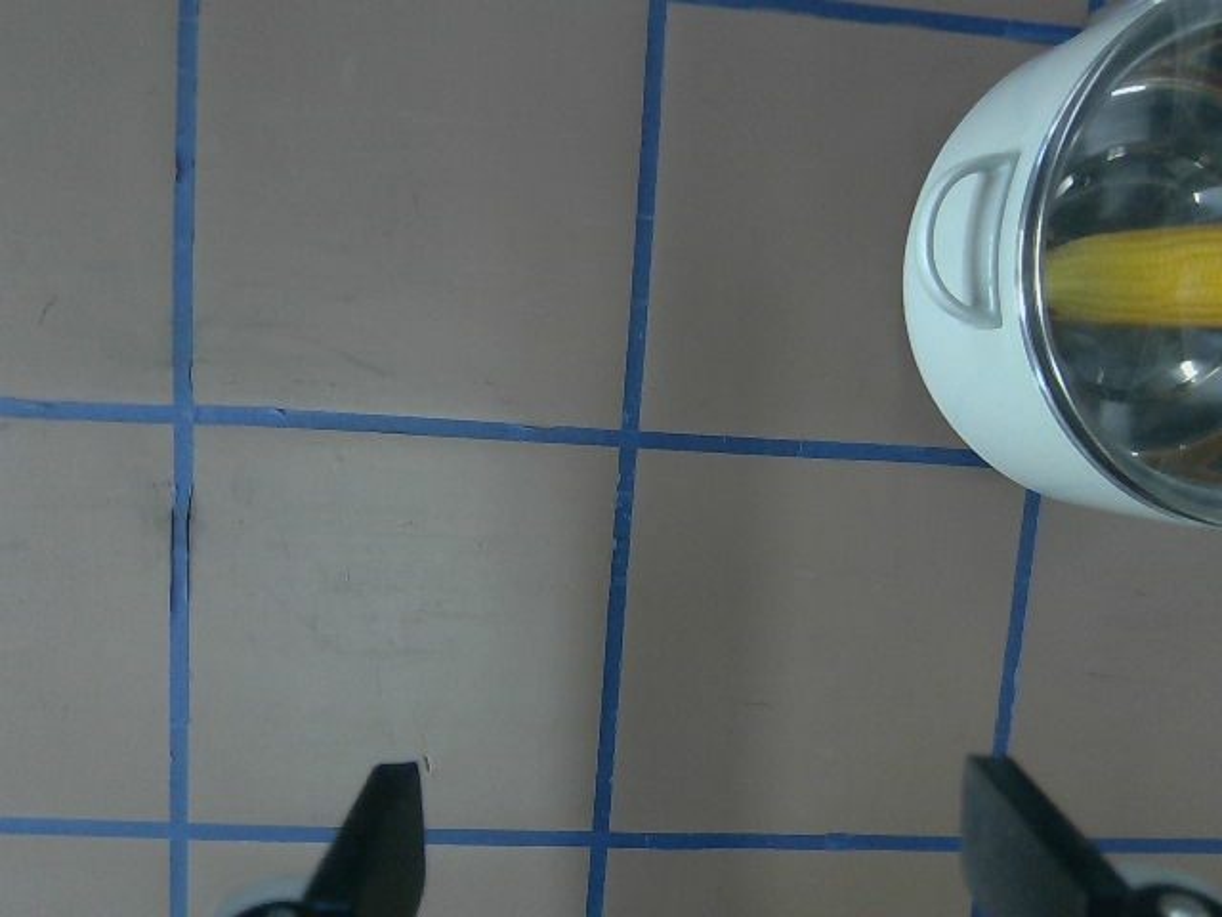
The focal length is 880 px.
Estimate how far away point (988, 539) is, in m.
0.52
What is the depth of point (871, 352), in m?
0.50
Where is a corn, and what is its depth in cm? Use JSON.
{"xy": [1142, 276], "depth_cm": 41.5}
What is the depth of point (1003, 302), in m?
0.37
